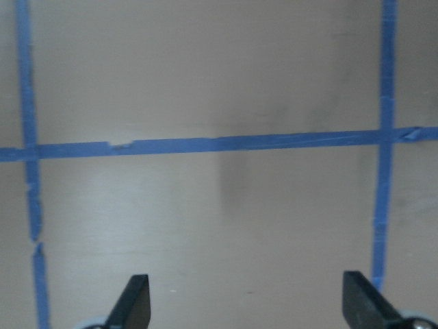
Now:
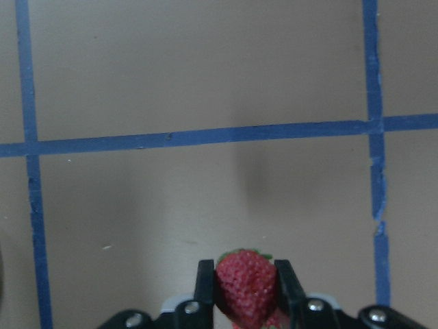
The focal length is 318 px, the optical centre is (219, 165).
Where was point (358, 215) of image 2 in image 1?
[18, 236]
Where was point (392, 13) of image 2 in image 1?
[40, 44]
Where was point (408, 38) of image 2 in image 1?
[55, 70]
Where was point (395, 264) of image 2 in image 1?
[55, 281]
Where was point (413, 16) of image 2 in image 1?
[59, 47]
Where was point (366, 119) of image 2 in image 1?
[20, 147]
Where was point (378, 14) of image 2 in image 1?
[26, 45]
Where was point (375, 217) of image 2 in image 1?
[34, 238]
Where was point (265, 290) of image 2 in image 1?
out of view
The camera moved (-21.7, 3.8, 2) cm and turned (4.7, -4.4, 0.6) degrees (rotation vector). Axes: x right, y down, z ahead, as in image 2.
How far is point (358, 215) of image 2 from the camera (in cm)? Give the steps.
Match in image 1: (18, 236)
Lens distortion: small
With the camera's turn undone = (18, 236) rotated by (-4.7, 4.4, -0.6) degrees = (48, 262)
Parallax in x = 48 − 358 = -310 px
Pixels from centre = 48 − 219 = -171 px
Depth = (focal length × move right − pixels from centre × move ahead) ÷ parallax = (318 × (-21.7) − (-171) × 2) ÷ (-310) = (-6900.6 − (-342)) ÷ (-310) = -6558.6 ÷ (-310) = 21.2 cm
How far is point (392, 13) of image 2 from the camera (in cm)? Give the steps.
Match in image 1: (40, 44)
Lens distortion: small
With the camera's turn undone = (40, 44) rotated by (-4.7, 4.4, -0.6) degrees = (74, 79)
Parallax in x = 74 − 392 = -318 px
Pixels from centre = 74 − 219 = -145 px
Depth = (focal length × move right − pixels from centre × move ahead) ÷ parallax = (318 × (-21.7) − (-145) × 2) ÷ (-318) = (-6900.6 − (-290)) ÷ (-318) = -6610.6 ÷ (-318) = 20.8 cm
